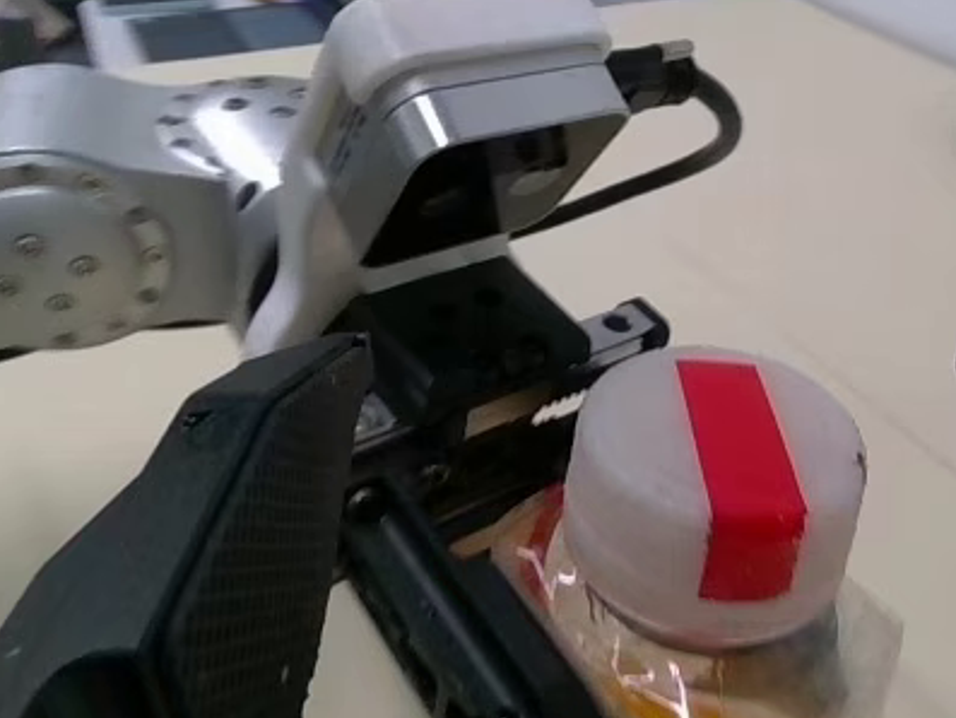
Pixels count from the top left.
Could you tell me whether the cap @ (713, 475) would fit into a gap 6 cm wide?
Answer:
yes
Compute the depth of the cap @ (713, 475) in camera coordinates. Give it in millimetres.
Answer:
113 mm
